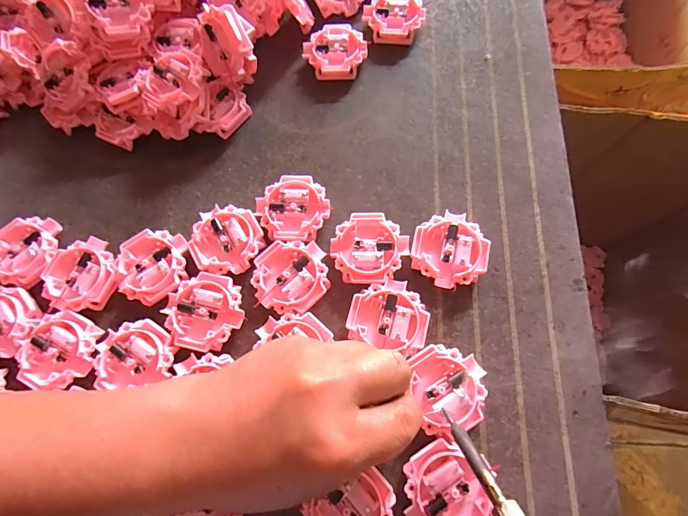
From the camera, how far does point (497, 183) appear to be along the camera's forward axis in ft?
0.943

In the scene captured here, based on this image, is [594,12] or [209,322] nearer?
[209,322]

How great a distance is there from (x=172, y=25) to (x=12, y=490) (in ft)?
1.158

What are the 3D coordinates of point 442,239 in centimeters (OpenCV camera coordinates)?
(7.1, -1.3, 26.2)

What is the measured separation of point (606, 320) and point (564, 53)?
62.0 cm

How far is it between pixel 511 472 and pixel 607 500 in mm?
55

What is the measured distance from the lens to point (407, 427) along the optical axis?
17.1cm

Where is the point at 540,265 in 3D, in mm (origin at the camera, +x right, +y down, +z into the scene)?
(142, 6, 264)

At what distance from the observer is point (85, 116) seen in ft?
1.067

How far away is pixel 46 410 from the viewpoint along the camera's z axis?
17.3 centimetres

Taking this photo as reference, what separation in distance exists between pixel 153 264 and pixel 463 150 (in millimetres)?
255

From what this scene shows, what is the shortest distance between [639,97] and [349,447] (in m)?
0.686

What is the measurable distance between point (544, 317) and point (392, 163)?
161 millimetres

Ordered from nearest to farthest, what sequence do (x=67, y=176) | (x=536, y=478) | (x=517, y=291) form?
(x=536, y=478), (x=517, y=291), (x=67, y=176)

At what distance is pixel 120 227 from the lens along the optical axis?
0.294 metres

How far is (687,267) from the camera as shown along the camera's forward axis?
0.661 m

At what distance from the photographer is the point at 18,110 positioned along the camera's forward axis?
0.338 metres

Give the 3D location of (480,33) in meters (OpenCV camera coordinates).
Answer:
(0.126, -0.207, 0.337)

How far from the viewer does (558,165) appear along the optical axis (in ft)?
0.950

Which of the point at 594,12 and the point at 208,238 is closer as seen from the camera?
the point at 208,238

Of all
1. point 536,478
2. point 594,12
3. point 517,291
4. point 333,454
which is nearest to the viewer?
point 333,454

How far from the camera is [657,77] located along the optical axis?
1.724ft

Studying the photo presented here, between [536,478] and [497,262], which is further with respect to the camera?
[497,262]
